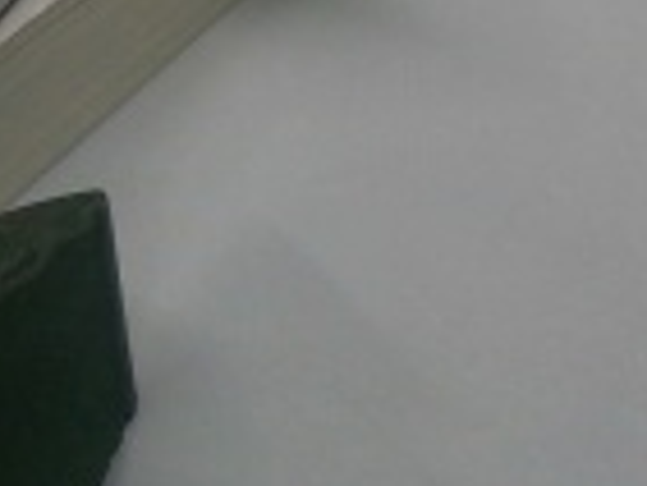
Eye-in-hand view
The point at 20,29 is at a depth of 9.9 cm.
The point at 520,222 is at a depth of 10.3 cm.
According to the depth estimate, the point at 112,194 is 11.2 cm from the camera.
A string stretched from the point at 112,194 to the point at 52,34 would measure 1.8 cm.
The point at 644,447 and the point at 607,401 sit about 0.6 cm from each other.
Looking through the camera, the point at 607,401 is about 9.4 cm away.
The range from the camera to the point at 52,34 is 10.2 cm.
